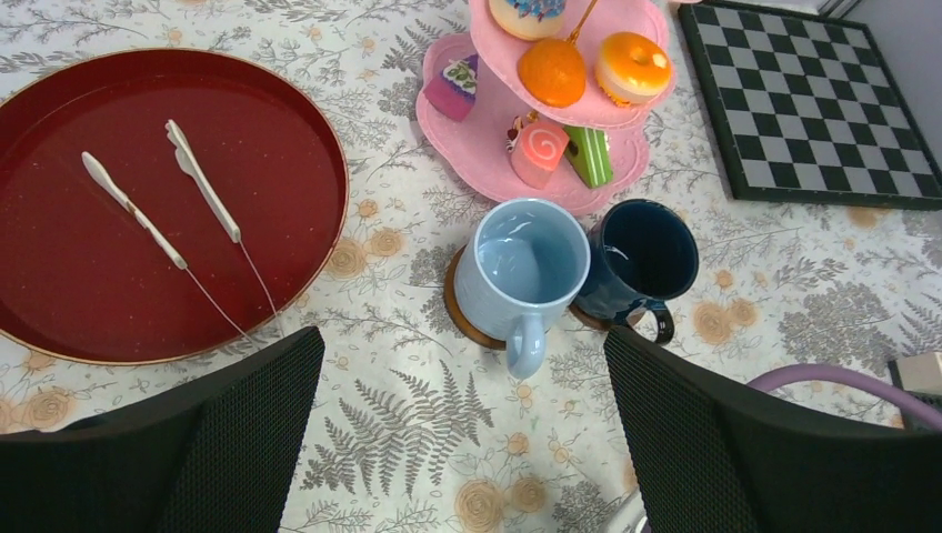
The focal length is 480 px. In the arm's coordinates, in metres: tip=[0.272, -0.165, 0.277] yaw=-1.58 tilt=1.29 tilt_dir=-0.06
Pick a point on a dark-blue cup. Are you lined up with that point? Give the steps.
Dark-blue cup: at (642, 247)
Where the gripper would land if lowered straight down: (403, 422)
Offset right in the picture ≈ 0.208 m
Offset up in the picture ≈ 0.158 m
Picture right, in the arm's axes = (cos(yaw), sin(yaw)) = (cos(-1.58), sin(-1.58)) = (-0.009, -1.000)
Picture up, in the arm's axes = (-sin(yaw), cos(yaw)) = (1.000, -0.009)
Move = offset right × picture right + offset up × picture up = 0.208 × (-0.009, -1.000) + 0.158 × (1.000, -0.009) = (0.156, -0.209) m
Goal = tip + move = (0.272, -0.165) + (0.156, -0.209) = (0.428, -0.374) m
Distance to move = √(0.156² + (-0.209)²) = 0.261 m
Lined up (within 0.02 m)? 0.261 ≥ 0.02, so no
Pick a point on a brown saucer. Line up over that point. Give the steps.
Brown saucer: at (462, 324)
Where the gripper would land if lowered straight down: (403, 422)
Offset right in the picture ≈ 0.046 m
Offset up in the picture ≈ 0.082 m
Picture right, in the arm's axes = (cos(yaw), sin(yaw)) = (cos(-1.58), sin(-1.58)) = (-0.009, -1.000)
Picture up, in the arm's axes = (-sin(yaw), cos(yaw)) = (1.000, -0.009)
Move = offset right × picture right + offset up × picture up = 0.046 × (-0.009, -1.000) + 0.082 × (1.000, -0.009) = (0.082, -0.047) m
Goal = tip + move = (0.272, -0.165) + (0.082, -0.047) = (0.354, -0.212) m
Distance to move = √(0.082² + (-0.047)²) = 0.095 m
Lined up before the move (within 0.02 m)? 0.095 ≥ 0.02, so no
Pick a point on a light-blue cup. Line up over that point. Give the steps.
Light-blue cup: at (521, 272)
Where the gripper would land if lowered straight down: (403, 422)
Offset right in the picture ≈ 0.099 m
Offset up in the picture ≈ 0.134 m
Picture right, in the arm's axes = (cos(yaw), sin(yaw)) = (cos(-1.58), sin(-1.58)) = (-0.009, -1.000)
Picture up, in the arm's axes = (-sin(yaw), cos(yaw)) = (1.000, -0.009)
Move = offset right × picture right + offset up × picture up = 0.099 × (-0.009, -1.000) + 0.134 × (1.000, -0.009) = (0.133, -0.100) m
Goal = tip + move = (0.272, -0.165) + (0.133, -0.100) = (0.405, -0.265) m
Distance to move = √(0.133² + (-0.100)²) = 0.166 m
Lined up before the move (within 0.02 m)? 0.166 ≥ 0.02, so no
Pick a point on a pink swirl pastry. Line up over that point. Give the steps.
Pink swirl pastry: at (541, 141)
Where the gripper would land if lowered straight down: (403, 422)
Offset right in the picture ≈ 0.117 m
Offset up in the picture ≈ 0.267 m
Picture right, in the arm's axes = (cos(yaw), sin(yaw)) = (cos(-1.58), sin(-1.58)) = (-0.009, -1.000)
Picture up, in the arm's axes = (-sin(yaw), cos(yaw)) = (1.000, -0.009)
Move = offset right × picture right + offset up × picture up = 0.117 × (-0.009, -1.000) + 0.267 × (1.000, -0.009) = (0.266, -0.119) m
Goal = tip + move = (0.272, -0.165) + (0.266, -0.119) = (0.538, -0.284) m
Distance to move = √(0.266² + (-0.119)²) = 0.291 m
Lined up before the move (within 0.02 m)? 0.291 ≥ 0.02, so no
